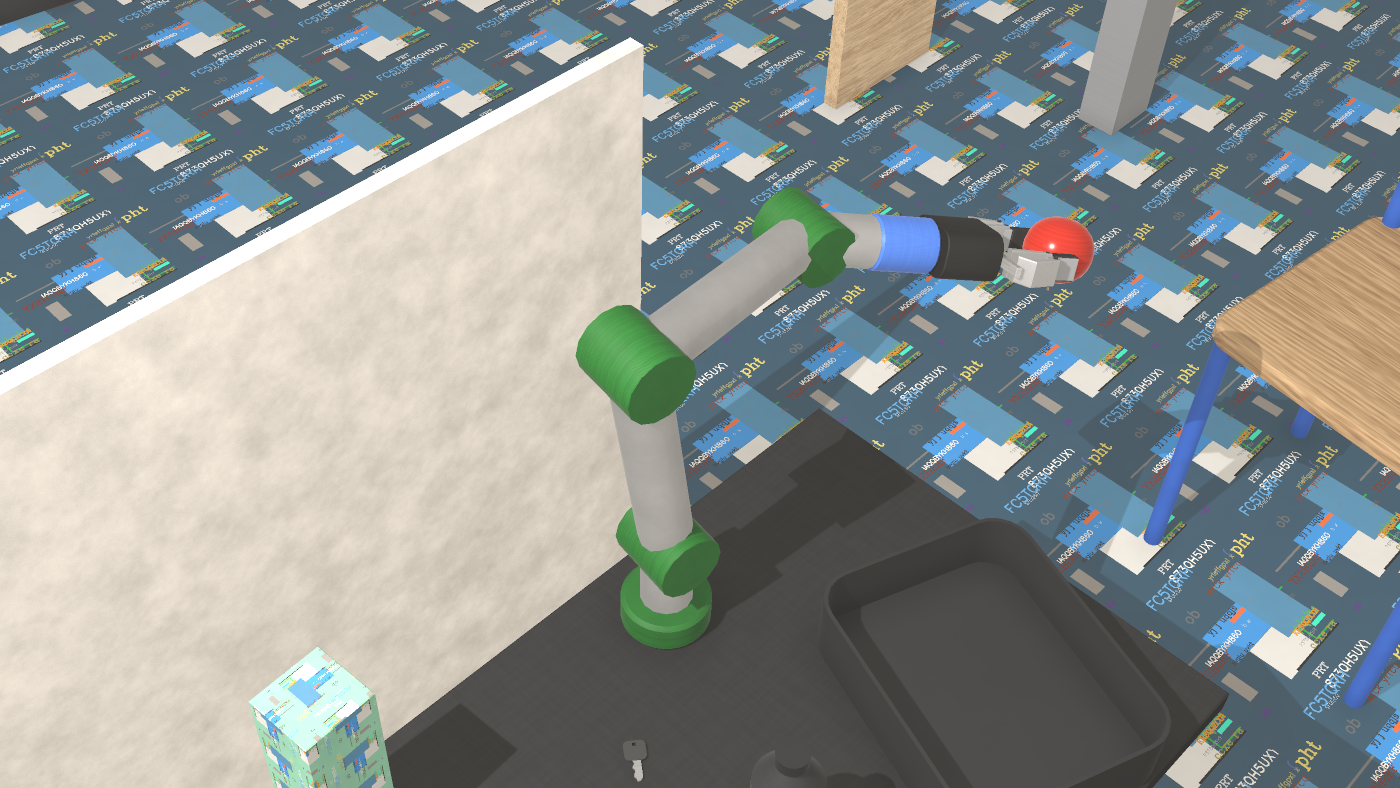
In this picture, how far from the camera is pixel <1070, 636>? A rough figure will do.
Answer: 5 feet.
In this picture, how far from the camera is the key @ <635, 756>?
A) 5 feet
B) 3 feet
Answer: A)
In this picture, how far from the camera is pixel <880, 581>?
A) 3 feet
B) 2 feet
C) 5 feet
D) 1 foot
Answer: C)
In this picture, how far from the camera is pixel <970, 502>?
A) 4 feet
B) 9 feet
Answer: B)
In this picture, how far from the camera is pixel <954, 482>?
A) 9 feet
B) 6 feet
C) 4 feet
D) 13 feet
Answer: A)
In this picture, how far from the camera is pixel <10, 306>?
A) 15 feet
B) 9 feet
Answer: B)
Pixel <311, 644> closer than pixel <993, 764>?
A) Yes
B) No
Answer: B)
